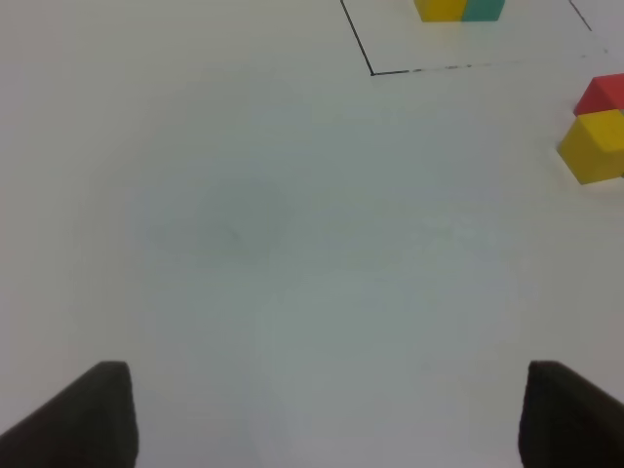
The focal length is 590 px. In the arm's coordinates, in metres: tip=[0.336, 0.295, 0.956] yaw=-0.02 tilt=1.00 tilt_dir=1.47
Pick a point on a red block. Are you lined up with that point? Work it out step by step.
Red block: pixel (603, 95)
Going straight down, the gripper lands: below the picture
Offset right in the picture ~ 0.247 m
Offset up in the picture ~ 0.306 m
Picture right, in the arm's axes = (cos(yaw), sin(yaw)) = (cos(-0.02), sin(-0.02)) = (1.000, -0.020)
Picture up, in the arm's axes = (-sin(yaw), cos(yaw)) = (0.020, 1.000)
Move = offset right * picture right + offset up * picture up = 0.247 * (1.000, -0.020) + 0.306 * (0.020, 1.000) = (0.253, 0.301) m
Target = tip + move = (0.336, 0.295) + (0.253, 0.301) = (0.589, 0.596) m
Length of the move = sqrt(0.253**2 + 0.301**2) = 0.393 m
Lined up (within 0.02 m)? 0.393 >= 0.02, so no
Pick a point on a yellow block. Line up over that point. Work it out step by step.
Yellow block: pixel (592, 146)
Going straight down, the gripper lands: below the picture
Offset right in the picture ~ 0.226 m
Offset up in the picture ~ 0.254 m
Picture right, in the arm's axes = (cos(yaw), sin(yaw)) = (cos(-0.02), sin(-0.02)) = (1.000, -0.020)
Picture up, in the arm's axes = (-sin(yaw), cos(yaw)) = (0.020, 1.000)
Move = offset right * picture right + offset up * picture up = 0.226 * (1.000, -0.020) + 0.254 * (0.020, 1.000) = (0.231, 0.249) m
Target = tip + move = (0.336, 0.295) + (0.231, 0.249) = (0.567, 0.544) m
Length of the move = sqrt(0.231**2 + 0.249**2) = 0.340 m
Lined up before the move (within 0.02 m)? 0.340 >= 0.02, so no
